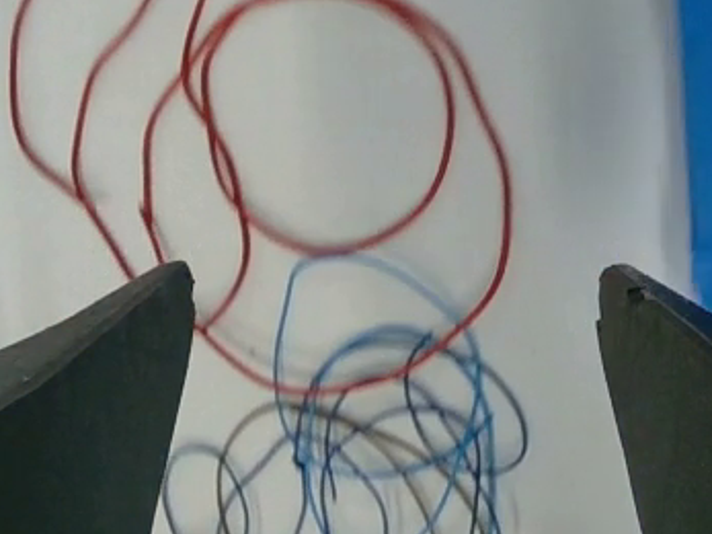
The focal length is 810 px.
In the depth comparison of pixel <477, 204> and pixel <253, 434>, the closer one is pixel <477, 204>.
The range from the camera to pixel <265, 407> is 42.3 centimeters.
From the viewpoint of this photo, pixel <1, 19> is 46.0 centimeters away.
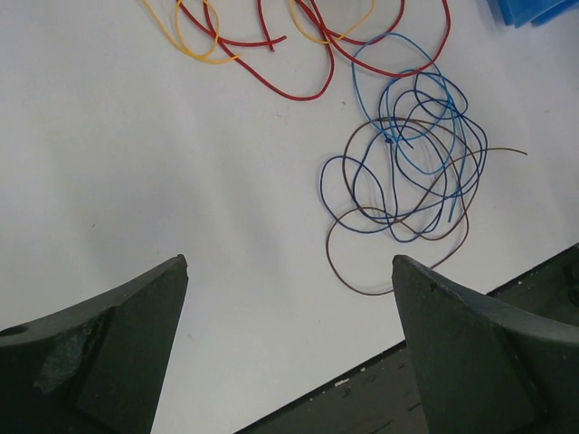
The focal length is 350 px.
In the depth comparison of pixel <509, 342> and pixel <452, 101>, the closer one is pixel <509, 342>.
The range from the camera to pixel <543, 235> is 41.4 centimeters.
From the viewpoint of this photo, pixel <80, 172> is 28.9 centimeters away.
